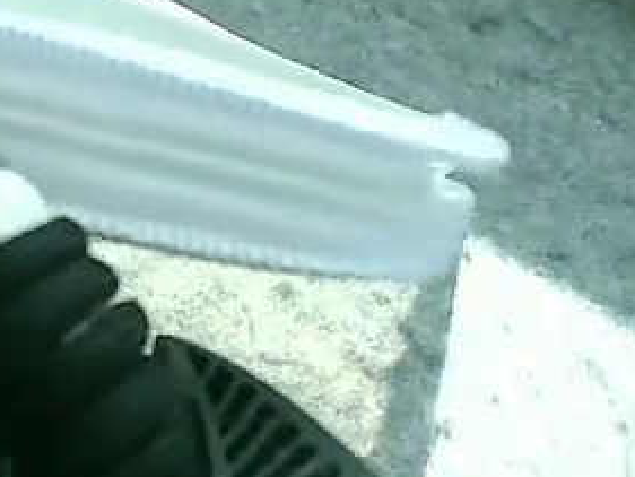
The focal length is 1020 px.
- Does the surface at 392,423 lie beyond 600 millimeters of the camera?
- No
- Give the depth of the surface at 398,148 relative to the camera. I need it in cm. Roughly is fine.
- ~12 centimeters
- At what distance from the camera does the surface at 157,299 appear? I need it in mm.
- ~273 millimeters
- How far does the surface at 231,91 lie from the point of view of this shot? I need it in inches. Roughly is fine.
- ~4 inches
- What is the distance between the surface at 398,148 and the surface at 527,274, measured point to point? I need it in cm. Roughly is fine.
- ~19 centimeters
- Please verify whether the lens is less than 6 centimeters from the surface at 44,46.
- No
